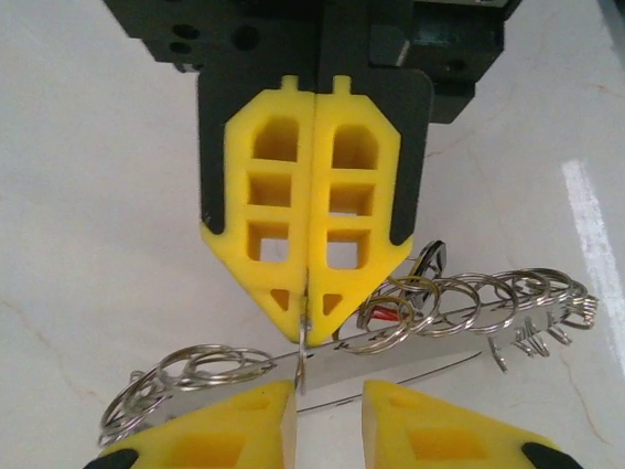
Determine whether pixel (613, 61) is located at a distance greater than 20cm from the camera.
Yes.
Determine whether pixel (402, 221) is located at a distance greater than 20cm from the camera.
No.
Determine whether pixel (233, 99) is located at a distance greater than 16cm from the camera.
No.
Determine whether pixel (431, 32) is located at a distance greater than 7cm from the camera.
Yes.
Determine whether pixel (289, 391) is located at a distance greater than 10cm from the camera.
No.
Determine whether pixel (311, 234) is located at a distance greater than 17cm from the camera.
No.
